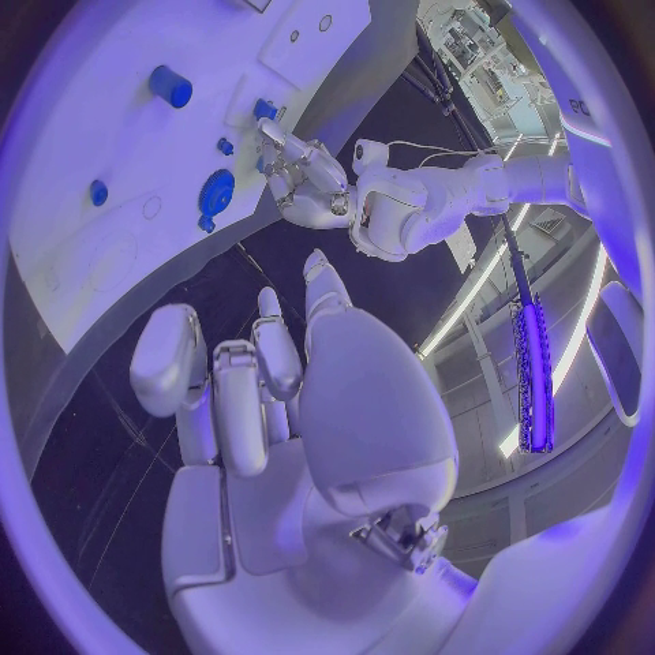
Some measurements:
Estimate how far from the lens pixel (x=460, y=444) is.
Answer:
Around 211.5 cm.
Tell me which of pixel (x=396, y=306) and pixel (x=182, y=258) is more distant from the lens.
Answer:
It would be pixel (x=396, y=306).
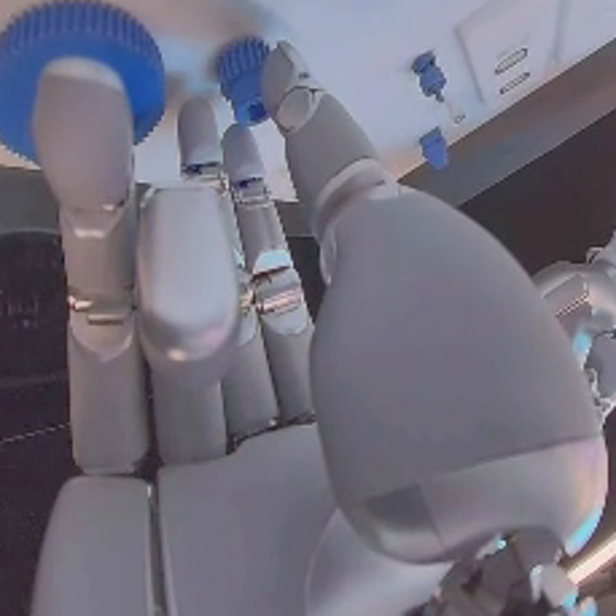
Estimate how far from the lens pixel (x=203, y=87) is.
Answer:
Around 12.7 cm.
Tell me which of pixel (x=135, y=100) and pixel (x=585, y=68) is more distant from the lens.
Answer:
It would be pixel (x=585, y=68).
